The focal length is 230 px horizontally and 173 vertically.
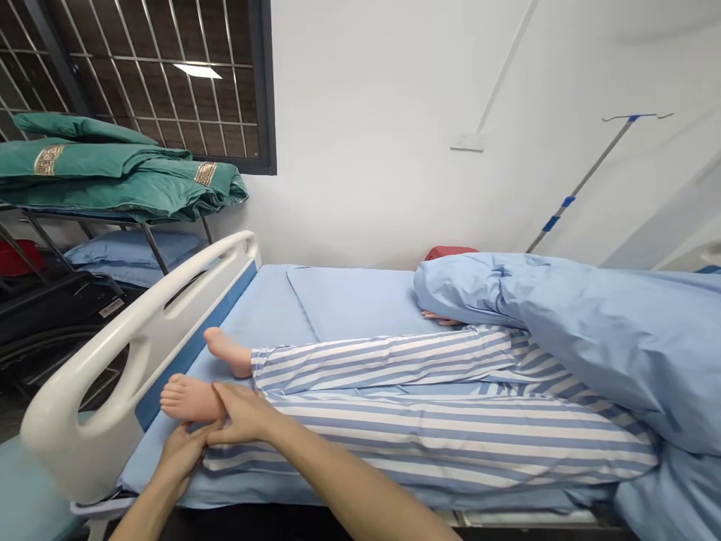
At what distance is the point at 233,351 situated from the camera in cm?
47.9

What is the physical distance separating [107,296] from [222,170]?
120.9 centimetres

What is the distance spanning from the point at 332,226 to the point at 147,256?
3.324 ft

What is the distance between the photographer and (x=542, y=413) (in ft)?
1.540

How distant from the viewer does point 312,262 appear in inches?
60.32

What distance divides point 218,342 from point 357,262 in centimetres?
116.2

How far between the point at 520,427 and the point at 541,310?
28.9 centimetres

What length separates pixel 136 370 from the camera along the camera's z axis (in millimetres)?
366

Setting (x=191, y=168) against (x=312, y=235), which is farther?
(x=312, y=235)

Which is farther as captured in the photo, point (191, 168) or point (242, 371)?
point (191, 168)

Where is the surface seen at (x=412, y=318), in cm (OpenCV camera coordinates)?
(16.9, 21.6, 82.3)

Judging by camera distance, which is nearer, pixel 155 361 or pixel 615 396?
pixel 155 361

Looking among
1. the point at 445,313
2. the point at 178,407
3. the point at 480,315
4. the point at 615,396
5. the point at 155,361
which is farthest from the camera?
the point at 445,313

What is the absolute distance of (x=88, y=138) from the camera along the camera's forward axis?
0.756 m

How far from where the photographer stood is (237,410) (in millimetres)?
336

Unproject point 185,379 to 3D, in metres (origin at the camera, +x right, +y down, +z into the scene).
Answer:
(-0.290, 0.239, 0.353)

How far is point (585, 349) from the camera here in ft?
1.614

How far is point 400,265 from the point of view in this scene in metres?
1.615

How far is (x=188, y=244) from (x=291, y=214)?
638mm

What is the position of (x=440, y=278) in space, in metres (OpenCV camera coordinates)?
(0.251, 0.031, 0.786)

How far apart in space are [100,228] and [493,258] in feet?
7.315

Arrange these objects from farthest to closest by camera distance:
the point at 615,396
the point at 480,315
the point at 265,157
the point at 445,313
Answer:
the point at 265,157
the point at 445,313
the point at 480,315
the point at 615,396

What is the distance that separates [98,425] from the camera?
11.41 inches
